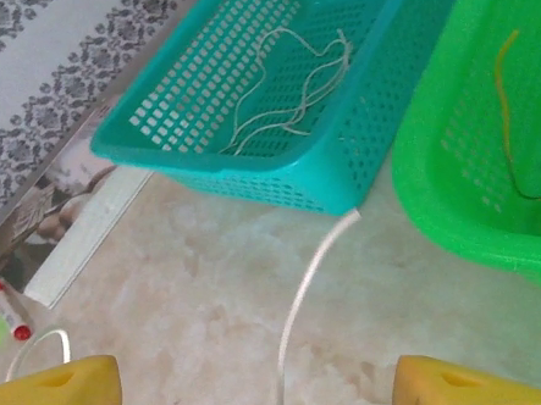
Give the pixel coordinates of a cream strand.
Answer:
(282,354)

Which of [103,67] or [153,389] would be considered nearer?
[153,389]

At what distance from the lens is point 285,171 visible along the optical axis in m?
0.262

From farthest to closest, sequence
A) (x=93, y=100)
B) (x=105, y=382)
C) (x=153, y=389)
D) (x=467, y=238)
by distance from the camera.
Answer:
(x=93, y=100) → (x=153, y=389) → (x=467, y=238) → (x=105, y=382)

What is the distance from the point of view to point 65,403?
7.0 cm

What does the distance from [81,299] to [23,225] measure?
149 millimetres

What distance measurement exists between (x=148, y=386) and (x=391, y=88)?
0.285m

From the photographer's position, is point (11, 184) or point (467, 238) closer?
point (467, 238)

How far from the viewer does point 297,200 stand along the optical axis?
35.0 cm

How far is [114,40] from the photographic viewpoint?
0.704m

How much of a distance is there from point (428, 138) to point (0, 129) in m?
0.588

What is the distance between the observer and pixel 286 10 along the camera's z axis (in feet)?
1.814

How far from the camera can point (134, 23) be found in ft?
2.364

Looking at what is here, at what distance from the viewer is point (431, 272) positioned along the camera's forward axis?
29.6 centimetres

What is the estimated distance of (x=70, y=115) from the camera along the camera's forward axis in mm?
682

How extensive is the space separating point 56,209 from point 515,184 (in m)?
0.460

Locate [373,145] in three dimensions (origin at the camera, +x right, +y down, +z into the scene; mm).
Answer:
(73, -40, 343)

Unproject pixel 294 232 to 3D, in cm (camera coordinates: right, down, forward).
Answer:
(1.9, 2.3, 37.6)
